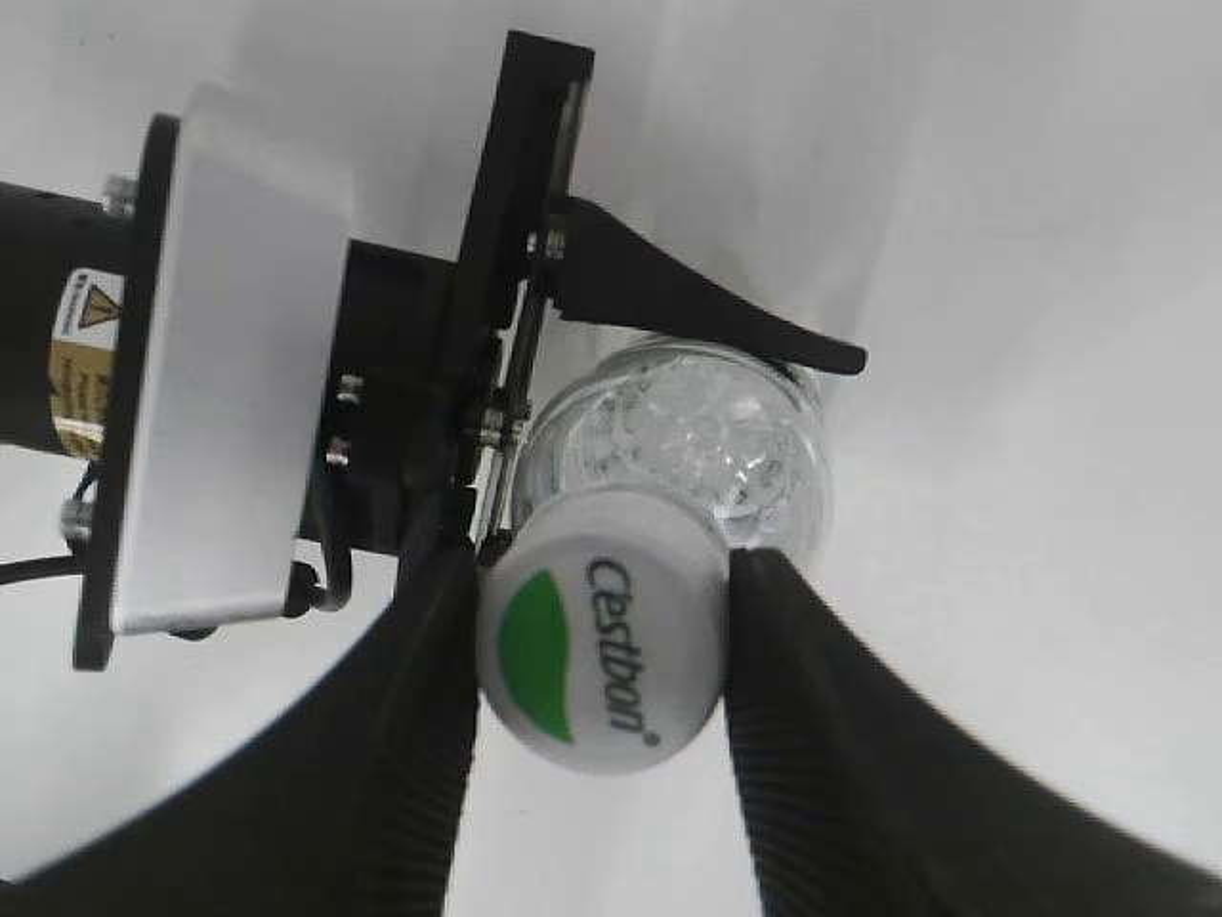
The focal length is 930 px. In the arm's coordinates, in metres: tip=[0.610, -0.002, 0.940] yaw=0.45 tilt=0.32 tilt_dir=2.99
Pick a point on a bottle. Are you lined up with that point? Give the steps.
Bottle: at (680, 457)
Going straight down, the gripper lands at: (606, 620)
Error right in the picture ≈ -0.002 m
Error up in the picture ≈ 0.003 m
Picture right, in the arm's axes = (cos(yaw), sin(yaw)) = (cos(0.45), sin(0.45)) = (0.900, 0.435)
Picture up, in the arm's axes = (-sin(yaw), cos(yaw)) = (-0.435, 0.900)
Move = error right · picture right + error up · picture up = -0.002 · (0.900, 0.435) + 0.003 · (-0.435, 0.900) = (-0.003, 0.002) m
New position = tip + move = (0.610, -0.002) + (-0.003, 0.002) = (0.607, 0.000) m
Length of the move = √((-0.003)² + 0.002²) = 0.004 m
Lined up (within 0.02 m)? 0.004 < 0.02, so yes
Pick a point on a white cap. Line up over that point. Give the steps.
White cap: at (600, 635)
Going straight down, the gripper lands at: (606, 620)
Error right in the picture ≈ 0.001 m
Error up in the picture ≈ 0.003 m
Picture right, in the arm's axes = (cos(yaw), sin(yaw)) = (cos(0.45), sin(0.45)) = (0.900, 0.435)
Picture up, in the arm's axes = (-sin(yaw), cos(yaw)) = (-0.435, 0.900)
Move = error right · picture right + error up · picture up = 0.001 · (0.900, 0.435) + 0.003 · (-0.435, 0.900) = (0.000, 0.003) m
New position = tip + move = (0.610, -0.002) + (0.000, 0.003) = (0.610, 0.001) m
Length of the move = √(0.000² + 0.003²) = 0.003 m
Lined up before the move (within 0.02 m)? 0.003 < 0.02, so yes
